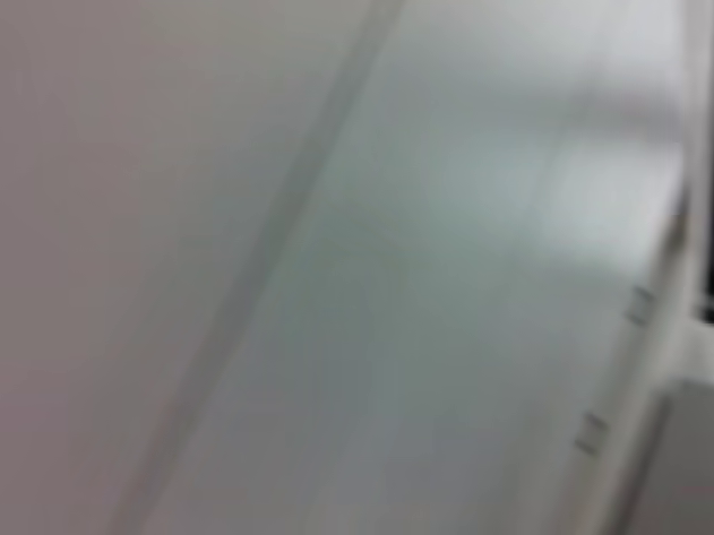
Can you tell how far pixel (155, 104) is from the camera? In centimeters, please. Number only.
25.9

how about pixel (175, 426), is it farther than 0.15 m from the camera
Yes.

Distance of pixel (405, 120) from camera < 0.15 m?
No.

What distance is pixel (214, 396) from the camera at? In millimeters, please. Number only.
325

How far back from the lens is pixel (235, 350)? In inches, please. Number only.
12.9

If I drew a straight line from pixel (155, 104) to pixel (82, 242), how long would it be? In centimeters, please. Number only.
5.8

